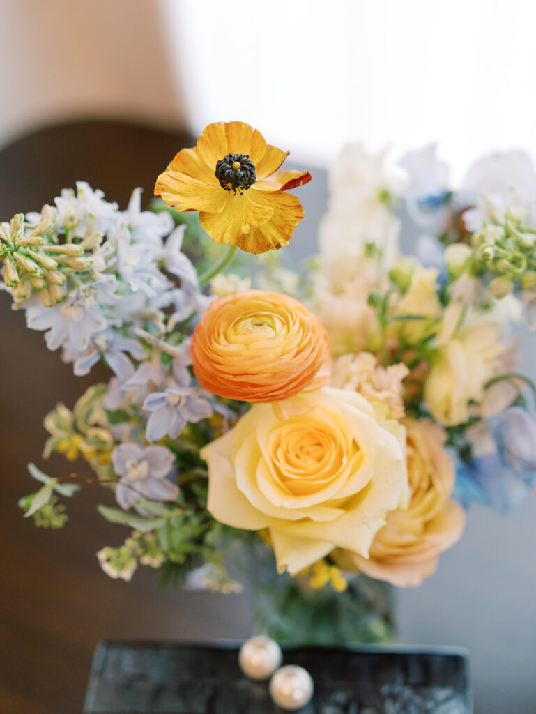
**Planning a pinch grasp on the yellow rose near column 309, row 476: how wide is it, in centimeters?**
8.4 centimeters

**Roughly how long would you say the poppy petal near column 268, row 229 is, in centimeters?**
3.7 centimeters

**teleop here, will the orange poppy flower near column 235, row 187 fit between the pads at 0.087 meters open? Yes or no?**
Yes

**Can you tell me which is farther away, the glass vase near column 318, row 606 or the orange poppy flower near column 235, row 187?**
The glass vase

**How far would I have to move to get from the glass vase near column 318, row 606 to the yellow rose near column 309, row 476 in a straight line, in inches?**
8.0 inches

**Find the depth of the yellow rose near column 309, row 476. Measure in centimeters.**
46.0 centimeters

